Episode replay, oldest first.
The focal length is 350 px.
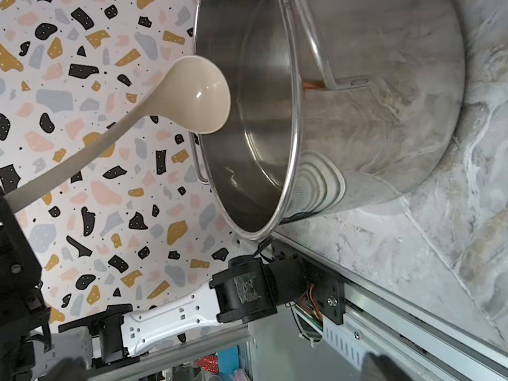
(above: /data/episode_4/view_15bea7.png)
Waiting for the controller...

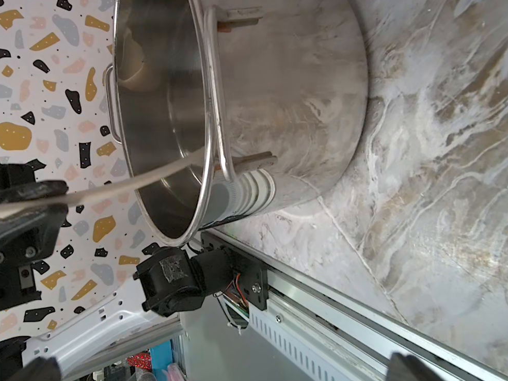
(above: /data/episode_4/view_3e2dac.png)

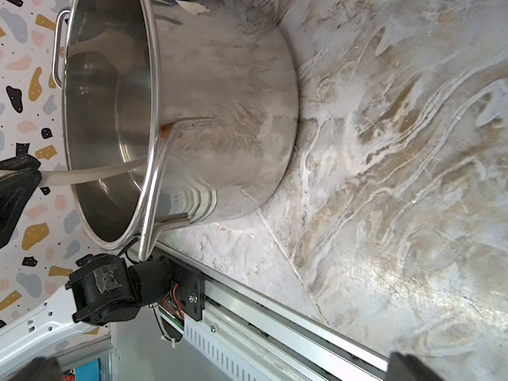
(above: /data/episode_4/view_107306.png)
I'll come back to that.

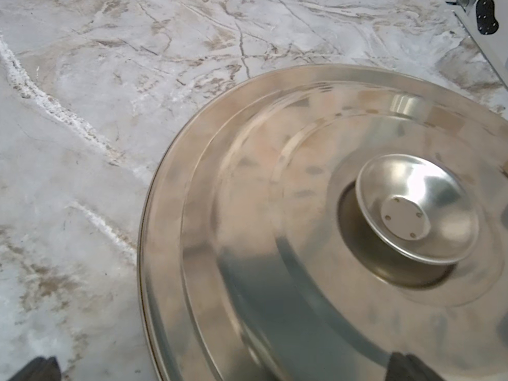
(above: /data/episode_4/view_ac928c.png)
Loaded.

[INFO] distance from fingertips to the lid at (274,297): 5.8 centimetres.
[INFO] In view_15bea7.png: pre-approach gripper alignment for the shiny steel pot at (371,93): Right: 10.4 centimetres, up: 2.4 centimetres.
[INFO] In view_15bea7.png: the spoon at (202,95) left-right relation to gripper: Left.
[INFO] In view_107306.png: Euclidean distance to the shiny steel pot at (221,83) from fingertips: 22.4 centimetres.
